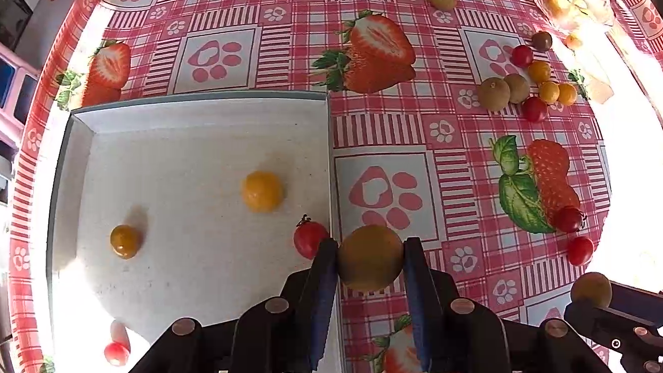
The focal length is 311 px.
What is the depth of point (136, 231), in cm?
16.2
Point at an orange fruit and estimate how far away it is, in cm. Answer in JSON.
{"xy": [262, 191], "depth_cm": 17.1}
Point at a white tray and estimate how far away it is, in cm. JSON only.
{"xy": [191, 115], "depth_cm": 18.5}
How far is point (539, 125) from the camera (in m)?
0.239
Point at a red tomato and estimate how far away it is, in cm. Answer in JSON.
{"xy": [308, 237], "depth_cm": 16.9}
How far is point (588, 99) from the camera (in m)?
0.261
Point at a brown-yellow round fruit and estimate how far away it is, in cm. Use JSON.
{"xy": [370, 257], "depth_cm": 10.6}
